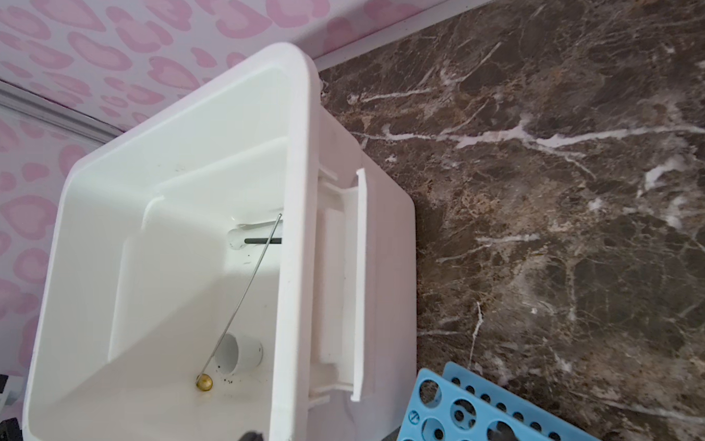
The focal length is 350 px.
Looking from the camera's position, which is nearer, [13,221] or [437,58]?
[437,58]

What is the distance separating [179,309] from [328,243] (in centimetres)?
31.7

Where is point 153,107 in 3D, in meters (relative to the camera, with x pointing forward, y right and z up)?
(0.651, -0.343, 0.181)

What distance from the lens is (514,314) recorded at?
0.25 meters

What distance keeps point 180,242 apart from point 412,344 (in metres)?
0.30

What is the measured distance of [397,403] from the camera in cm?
24.2

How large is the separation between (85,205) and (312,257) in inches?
12.61

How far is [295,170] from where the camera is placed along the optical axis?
16.6 cm

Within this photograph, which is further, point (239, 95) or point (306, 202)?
point (239, 95)

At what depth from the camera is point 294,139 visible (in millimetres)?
170

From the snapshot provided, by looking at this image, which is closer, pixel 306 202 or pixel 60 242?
pixel 306 202

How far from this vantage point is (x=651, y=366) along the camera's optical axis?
196 mm

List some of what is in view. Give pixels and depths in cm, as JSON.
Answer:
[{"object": "white cup", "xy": [241, 354], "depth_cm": 36.2}, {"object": "gold ball", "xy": [204, 383], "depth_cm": 41.0}]

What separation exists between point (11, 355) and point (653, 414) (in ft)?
2.89

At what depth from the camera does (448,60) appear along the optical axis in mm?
334

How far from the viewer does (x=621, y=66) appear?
0.25m

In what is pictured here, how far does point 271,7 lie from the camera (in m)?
0.41

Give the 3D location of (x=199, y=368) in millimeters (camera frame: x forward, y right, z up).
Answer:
(418, -180, -166)
